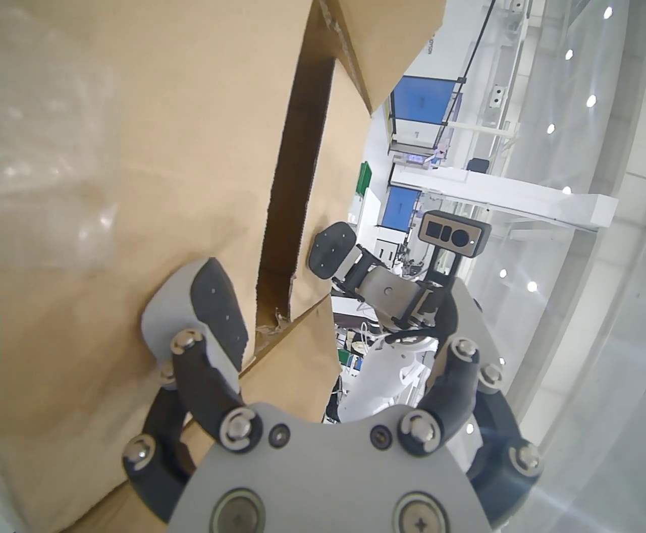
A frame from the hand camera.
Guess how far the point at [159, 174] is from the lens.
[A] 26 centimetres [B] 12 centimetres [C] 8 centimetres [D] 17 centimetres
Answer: C
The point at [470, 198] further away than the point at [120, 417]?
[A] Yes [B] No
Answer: A
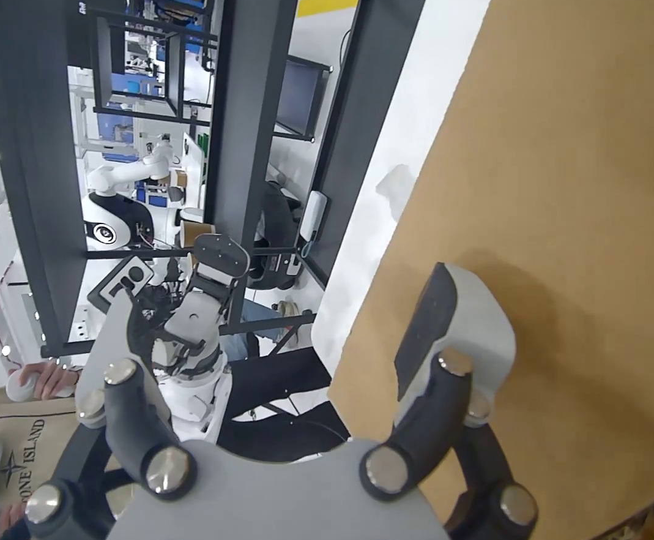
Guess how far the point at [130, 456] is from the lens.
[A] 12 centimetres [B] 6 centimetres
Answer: B
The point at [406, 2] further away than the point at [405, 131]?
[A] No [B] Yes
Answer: B
